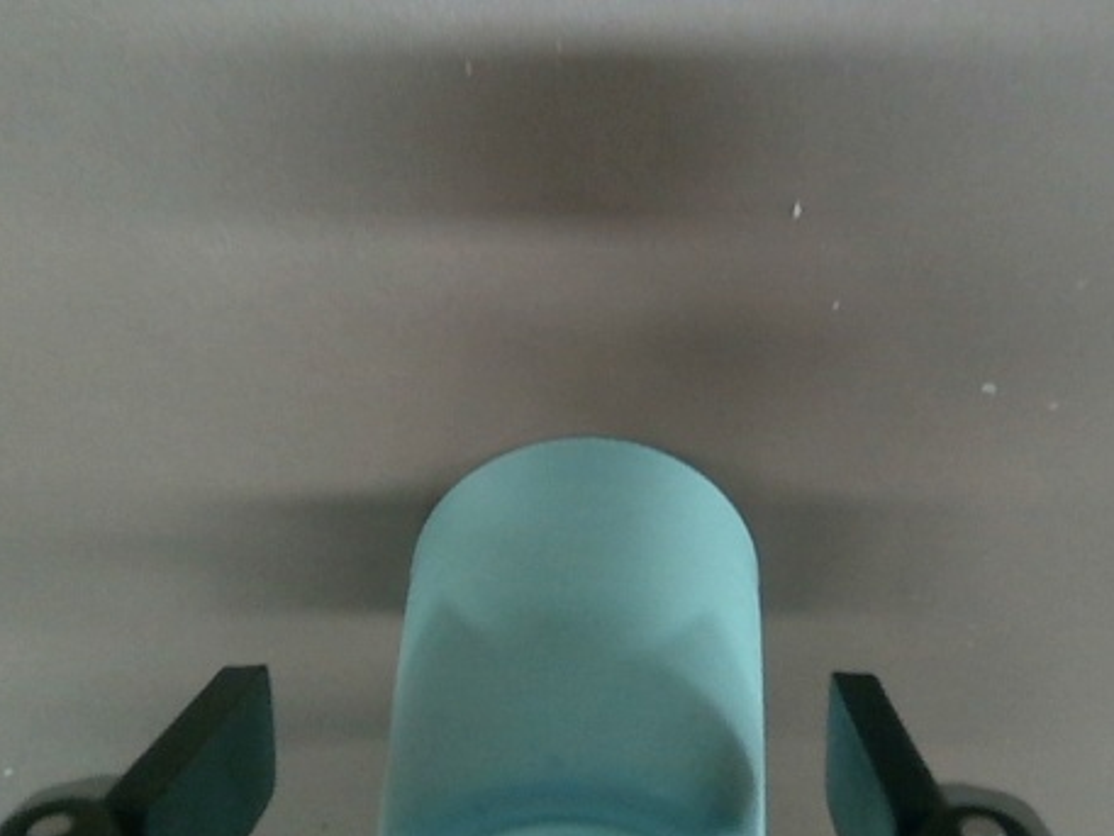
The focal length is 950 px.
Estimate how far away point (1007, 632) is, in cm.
21.1
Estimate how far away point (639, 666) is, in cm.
14.1
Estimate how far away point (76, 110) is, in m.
0.167
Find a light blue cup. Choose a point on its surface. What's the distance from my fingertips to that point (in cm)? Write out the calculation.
Where the fingertips would meet: pixel (560, 695), depth ≈ 16.4 cm
Light blue cup: pixel (576, 776), depth ≈ 12.0 cm
Forward = object depth − fingertip depth = 12.0 − 16.4 = -4.4 cm
Right of the fingertips ≈ 0.5 cm
Down from the fingertips ≈ -0.5 cm
Distance = √(forward² + right² + down²) = √((-4.4)² + 0.5² + (-0.5)²) = 4.5 cm
